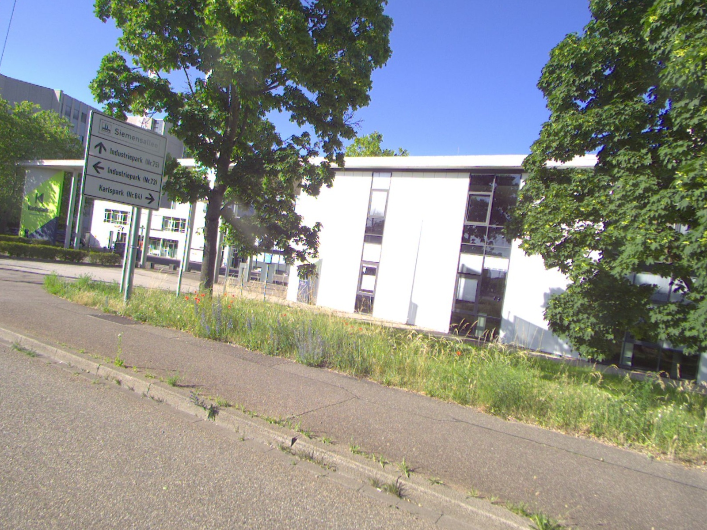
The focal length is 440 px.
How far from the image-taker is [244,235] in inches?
548

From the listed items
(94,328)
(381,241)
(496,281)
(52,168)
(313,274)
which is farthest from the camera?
(52,168)

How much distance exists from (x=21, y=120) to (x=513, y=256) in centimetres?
5079

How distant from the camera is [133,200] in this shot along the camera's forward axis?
10.3 meters

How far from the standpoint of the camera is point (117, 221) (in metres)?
76.4

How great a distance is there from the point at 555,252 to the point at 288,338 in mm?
6204

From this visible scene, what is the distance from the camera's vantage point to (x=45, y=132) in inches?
1733

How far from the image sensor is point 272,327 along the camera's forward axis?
7.37 meters

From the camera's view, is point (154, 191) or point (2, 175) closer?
point (154, 191)

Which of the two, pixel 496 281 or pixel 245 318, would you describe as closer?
pixel 245 318

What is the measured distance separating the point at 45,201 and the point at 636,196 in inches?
2013

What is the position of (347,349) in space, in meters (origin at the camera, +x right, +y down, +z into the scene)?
(-0.10, 1.31, 7.00)

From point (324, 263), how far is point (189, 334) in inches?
667

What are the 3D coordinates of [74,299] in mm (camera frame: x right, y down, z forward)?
(-7103, 847, 10895)

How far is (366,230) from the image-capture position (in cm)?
2410

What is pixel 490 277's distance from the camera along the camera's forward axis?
90.1 feet

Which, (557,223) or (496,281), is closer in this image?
(557,223)

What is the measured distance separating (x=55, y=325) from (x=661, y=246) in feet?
33.5

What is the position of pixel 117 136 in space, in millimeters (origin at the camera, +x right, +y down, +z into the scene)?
(-5356, -2791, 9817)

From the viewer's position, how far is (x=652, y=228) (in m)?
8.03

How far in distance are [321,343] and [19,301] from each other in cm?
748

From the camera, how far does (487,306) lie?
1080 inches

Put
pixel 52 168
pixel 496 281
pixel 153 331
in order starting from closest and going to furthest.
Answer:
pixel 153 331, pixel 496 281, pixel 52 168
